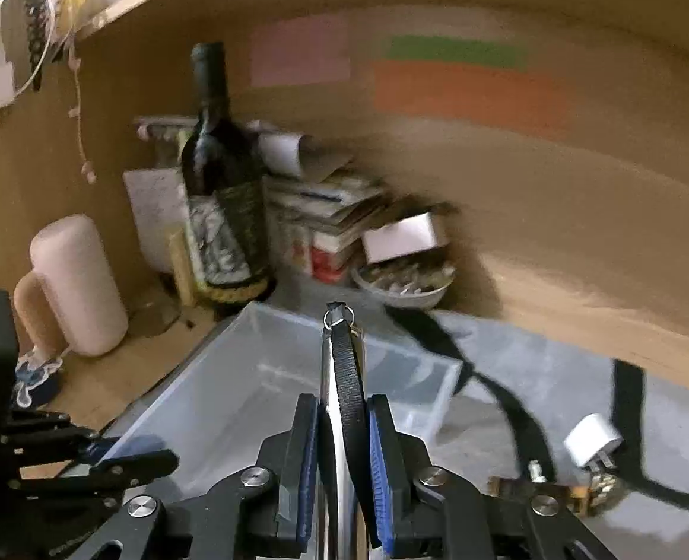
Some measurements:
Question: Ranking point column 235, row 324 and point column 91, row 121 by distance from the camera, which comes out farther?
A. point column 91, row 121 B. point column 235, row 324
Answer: A

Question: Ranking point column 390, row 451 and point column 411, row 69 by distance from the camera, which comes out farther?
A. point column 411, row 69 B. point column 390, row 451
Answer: A

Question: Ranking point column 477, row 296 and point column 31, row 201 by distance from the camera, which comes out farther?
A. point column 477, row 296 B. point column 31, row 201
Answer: A

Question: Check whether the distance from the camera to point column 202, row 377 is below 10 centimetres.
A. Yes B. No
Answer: B

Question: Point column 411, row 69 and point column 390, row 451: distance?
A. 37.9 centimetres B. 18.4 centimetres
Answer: A

